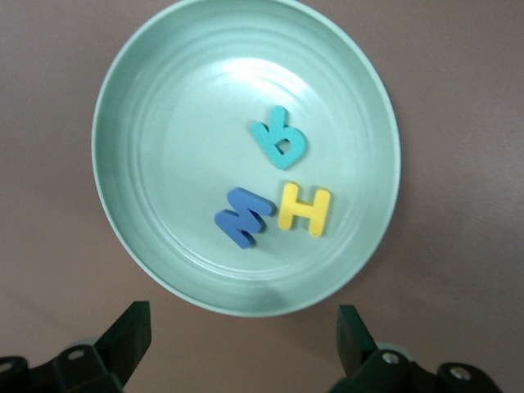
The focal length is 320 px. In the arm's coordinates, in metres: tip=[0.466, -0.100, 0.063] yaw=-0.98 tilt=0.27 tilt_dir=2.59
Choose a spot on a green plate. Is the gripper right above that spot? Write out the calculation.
Green plate: at (205, 71)
Going straight down, the gripper lands at: (271, 272)
Error right in the image ≈ -0.043 m
Error up in the image ≈ 0.136 m
Image right, in the arm's axes = (cos(yaw), sin(yaw)) = (cos(-0.98), sin(-0.98)) = (0.557, -0.830)
Image up, in the arm's axes = (-sin(yaw), cos(yaw)) = (0.830, 0.557)
Move = error right × image right + error up × image up = -0.043 × (0.557, -0.830) + 0.136 × (0.830, 0.557) = (0.089, 0.111) m
Target = tip + move = (0.466, -0.100) + (0.089, 0.111) = (0.555, 0.011) m
Length of the move = √(0.089² + 0.111²) = 0.142 m
Lined up (within 0.02 m)? 0.142 ≥ 0.02, so no
